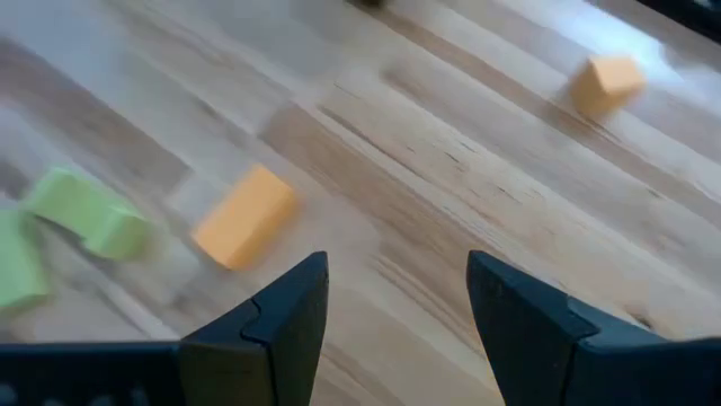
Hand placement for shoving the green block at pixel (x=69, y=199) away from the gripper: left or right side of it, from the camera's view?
Right
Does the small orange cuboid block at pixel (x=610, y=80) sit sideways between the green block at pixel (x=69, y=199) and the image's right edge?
Yes
